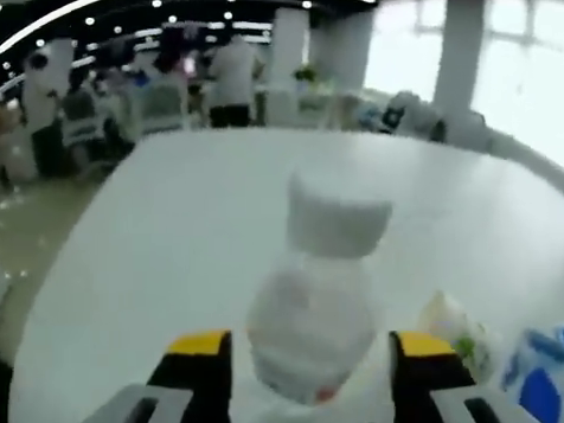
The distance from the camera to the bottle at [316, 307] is 0.072 m.
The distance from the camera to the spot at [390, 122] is 2.176 m.
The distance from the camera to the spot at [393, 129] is 2.104 m.
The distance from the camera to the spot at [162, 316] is 0.210 m.
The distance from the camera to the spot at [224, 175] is 0.492 m.
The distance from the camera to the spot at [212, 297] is 0.238 m.
